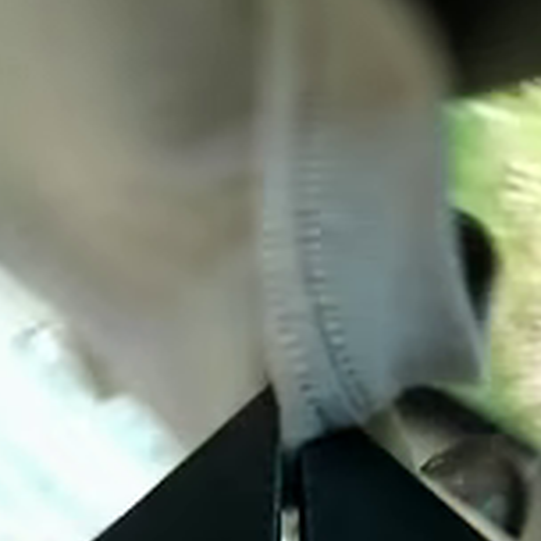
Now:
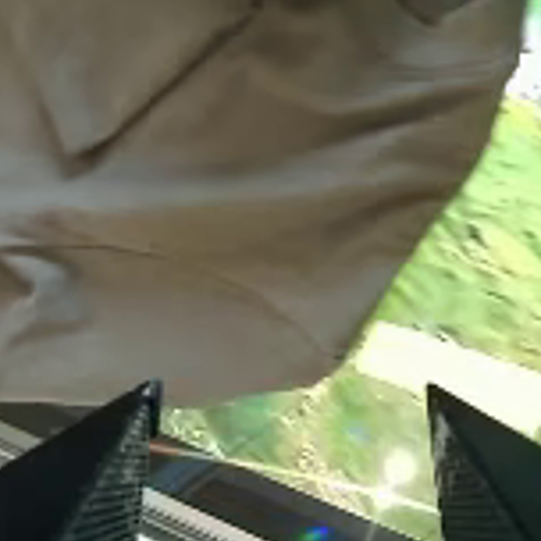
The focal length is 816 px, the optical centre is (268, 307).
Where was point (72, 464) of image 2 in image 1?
on the gripper
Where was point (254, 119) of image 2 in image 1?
out of view
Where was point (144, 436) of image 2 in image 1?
on the gripper
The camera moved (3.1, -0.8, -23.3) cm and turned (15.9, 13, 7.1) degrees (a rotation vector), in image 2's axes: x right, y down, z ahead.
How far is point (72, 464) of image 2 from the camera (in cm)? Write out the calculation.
In image 1: it moves with the camera, so can't triangulate
Depth by eye ≈ 12.4 cm
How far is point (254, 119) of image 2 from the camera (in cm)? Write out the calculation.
In image 1: out of view, so can't triangulate
Depth by eye ≈ 38.7 cm
